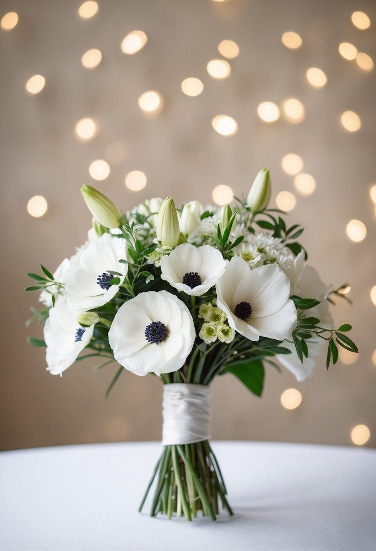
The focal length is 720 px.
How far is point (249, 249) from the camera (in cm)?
61.4
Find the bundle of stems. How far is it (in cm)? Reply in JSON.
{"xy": [188, 483], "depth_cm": 64.8}
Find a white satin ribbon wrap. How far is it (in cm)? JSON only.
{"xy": [185, 413], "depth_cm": 65.3}
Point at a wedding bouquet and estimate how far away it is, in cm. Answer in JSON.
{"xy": [188, 318], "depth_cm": 58.8}
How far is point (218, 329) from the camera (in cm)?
59.4
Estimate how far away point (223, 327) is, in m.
0.59
